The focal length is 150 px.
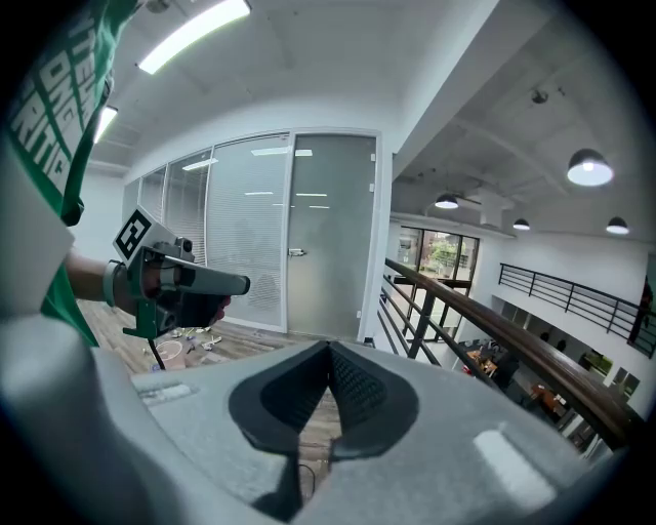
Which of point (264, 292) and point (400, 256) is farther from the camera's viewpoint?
point (400, 256)

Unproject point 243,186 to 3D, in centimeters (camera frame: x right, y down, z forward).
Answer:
(-100.1, -90.0, 154.9)

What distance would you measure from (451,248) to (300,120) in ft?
17.639

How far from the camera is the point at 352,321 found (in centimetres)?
171.3

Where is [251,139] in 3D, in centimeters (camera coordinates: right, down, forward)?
(-93.5, -147.8, 144.3)

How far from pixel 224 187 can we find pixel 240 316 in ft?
5.458

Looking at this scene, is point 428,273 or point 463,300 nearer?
point 463,300

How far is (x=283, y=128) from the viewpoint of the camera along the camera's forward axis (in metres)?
1.368

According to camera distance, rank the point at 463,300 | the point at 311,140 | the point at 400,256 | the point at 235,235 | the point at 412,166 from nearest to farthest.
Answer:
1. the point at 463,300
2. the point at 311,140
3. the point at 235,235
4. the point at 412,166
5. the point at 400,256

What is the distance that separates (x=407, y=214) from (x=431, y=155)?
1630 millimetres

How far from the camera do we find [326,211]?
1.538 metres

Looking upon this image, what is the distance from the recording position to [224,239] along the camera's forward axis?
1680 millimetres

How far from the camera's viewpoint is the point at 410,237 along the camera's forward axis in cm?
436.7

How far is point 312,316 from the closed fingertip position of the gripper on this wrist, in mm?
1749

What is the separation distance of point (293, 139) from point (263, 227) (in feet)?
3.340

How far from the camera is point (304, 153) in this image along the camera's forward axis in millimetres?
1449

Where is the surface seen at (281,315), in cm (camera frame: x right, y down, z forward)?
(-58.3, 61.7, 176.1)

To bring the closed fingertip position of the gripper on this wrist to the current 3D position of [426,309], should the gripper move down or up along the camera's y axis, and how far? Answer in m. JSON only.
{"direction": "down", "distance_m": 0.225}

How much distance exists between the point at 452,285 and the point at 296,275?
5.225 metres

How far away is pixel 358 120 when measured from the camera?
1281 mm

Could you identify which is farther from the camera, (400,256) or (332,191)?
(400,256)

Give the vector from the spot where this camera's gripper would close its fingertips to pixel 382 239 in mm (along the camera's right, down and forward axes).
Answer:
(525, -293, 1363)

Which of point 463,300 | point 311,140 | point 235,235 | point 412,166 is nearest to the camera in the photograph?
point 463,300

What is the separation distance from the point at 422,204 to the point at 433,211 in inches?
16.28

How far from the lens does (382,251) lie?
58.60 inches

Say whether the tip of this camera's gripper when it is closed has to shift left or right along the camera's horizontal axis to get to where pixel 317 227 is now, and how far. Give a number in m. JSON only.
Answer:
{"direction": "left", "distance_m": 0.126}

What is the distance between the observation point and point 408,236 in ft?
14.324
